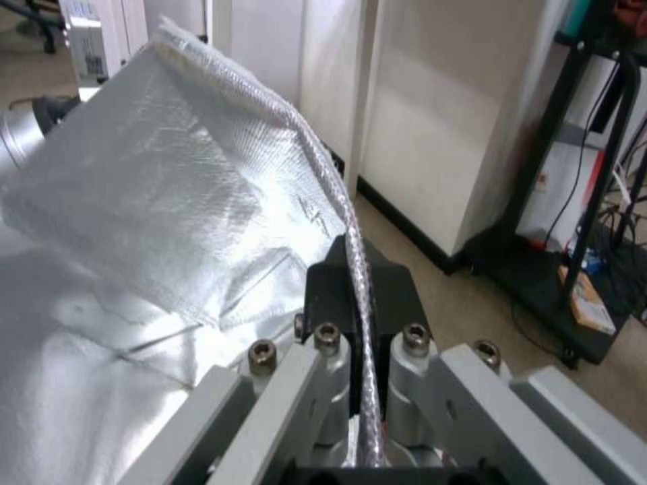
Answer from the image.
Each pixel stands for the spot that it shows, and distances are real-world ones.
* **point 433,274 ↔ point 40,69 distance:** 81 inches.
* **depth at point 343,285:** 5 inches.
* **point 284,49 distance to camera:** 53 inches.
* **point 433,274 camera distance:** 43 inches.
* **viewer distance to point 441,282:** 42 inches.
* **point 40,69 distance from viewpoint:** 66 inches.
